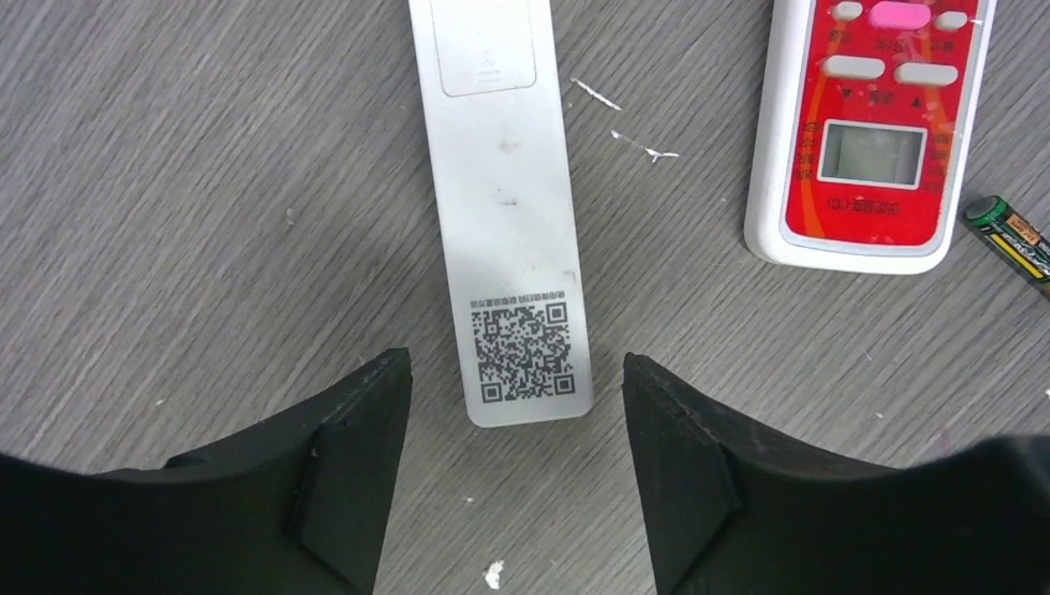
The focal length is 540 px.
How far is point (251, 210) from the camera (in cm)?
16.0
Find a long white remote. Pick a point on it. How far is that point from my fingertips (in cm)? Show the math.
Where the fingertips would meet: at (513, 364), depth ≈ 14.9 cm
Long white remote: at (490, 89), depth ≈ 13.5 cm
Forward = object depth − fingertip depth = 13.5 − 14.9 = -1.4 cm
Right of the fingertips ≈ -0.5 cm
Down from the fingertips ≈ -7.1 cm
Straight-line distance = √(forward² + right² + down²) = √((-1.4)² + (-0.5)² + (-7.1)²) = 7.3 cm
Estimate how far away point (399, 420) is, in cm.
13.8
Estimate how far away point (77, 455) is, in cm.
17.0
